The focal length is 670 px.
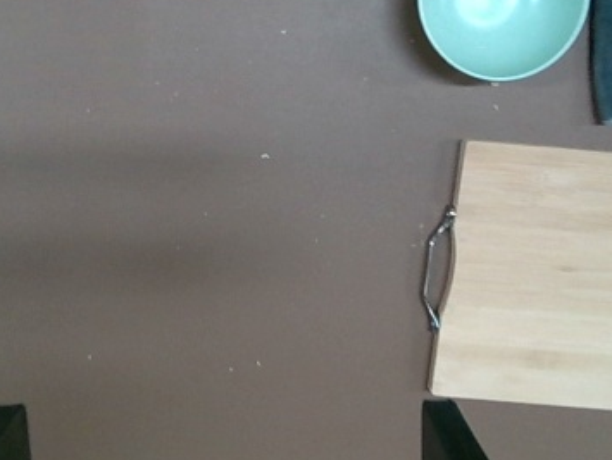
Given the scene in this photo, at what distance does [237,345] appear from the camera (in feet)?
2.04

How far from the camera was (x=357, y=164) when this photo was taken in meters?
0.58

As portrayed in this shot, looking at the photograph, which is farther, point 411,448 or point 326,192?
point 411,448

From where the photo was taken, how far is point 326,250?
0.60 metres

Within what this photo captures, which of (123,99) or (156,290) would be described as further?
(156,290)

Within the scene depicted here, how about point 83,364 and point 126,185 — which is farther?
point 83,364

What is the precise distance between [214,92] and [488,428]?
401 millimetres

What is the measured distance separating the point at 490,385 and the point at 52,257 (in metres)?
0.41

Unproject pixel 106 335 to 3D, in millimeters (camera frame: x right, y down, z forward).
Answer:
(-183, 95, 612)

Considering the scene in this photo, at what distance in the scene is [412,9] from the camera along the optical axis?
554mm

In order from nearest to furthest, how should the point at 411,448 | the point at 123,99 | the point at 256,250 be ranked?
1. the point at 123,99
2. the point at 256,250
3. the point at 411,448

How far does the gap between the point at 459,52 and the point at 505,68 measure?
3.9 cm

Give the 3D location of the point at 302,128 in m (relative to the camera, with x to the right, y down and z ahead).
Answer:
(-0.003, -0.089, 0.574)

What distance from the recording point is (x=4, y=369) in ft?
2.02

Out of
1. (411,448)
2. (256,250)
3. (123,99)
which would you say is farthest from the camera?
(411,448)

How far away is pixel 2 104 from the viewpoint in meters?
0.56

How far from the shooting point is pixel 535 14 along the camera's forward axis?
539mm

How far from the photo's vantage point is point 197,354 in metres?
0.62

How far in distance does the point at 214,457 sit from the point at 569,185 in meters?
0.41

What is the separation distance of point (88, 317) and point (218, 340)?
11.9 cm

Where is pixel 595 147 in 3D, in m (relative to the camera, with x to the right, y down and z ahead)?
(0.254, -0.074, 0.593)

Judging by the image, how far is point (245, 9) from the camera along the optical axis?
21.49 inches

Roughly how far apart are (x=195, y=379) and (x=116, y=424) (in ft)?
0.29
